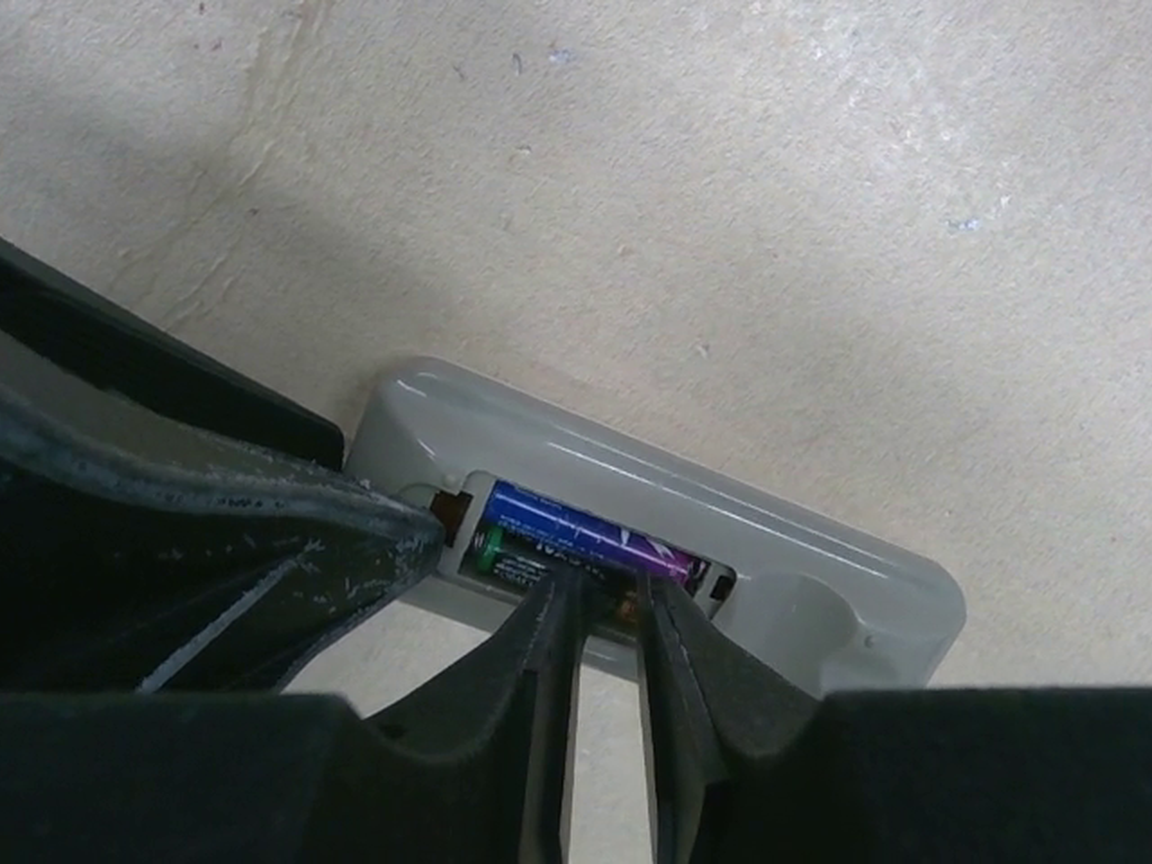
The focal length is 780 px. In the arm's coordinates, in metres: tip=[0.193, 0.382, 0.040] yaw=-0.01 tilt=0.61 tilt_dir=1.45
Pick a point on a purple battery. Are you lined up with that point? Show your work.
Purple battery: pixel (528, 513)
Where the gripper would land if lowered straight down: (608, 574)
Offset right in the picture: about -0.014 m
Offset up in the picture: about 0.013 m
Picture right, in the arm's axes = (cos(yaw), sin(yaw)) = (cos(-0.01), sin(-0.01)) = (1.000, -0.010)
Picture up, in the arm's axes = (-sin(yaw), cos(yaw)) = (0.010, 1.000)
Move = offset right * picture right + offset up * picture up = -0.014 * (1.000, -0.010) + 0.013 * (0.010, 1.000) = (-0.014, 0.013) m
Target = tip + move = (0.193, 0.382) + (-0.014, 0.013) = (0.179, 0.395) m
Length of the move = sqrt((-0.014)^2 + 0.013^2) = 0.019 m
Lined up (within 0.02 m)? 0.019 < 0.02, so yes
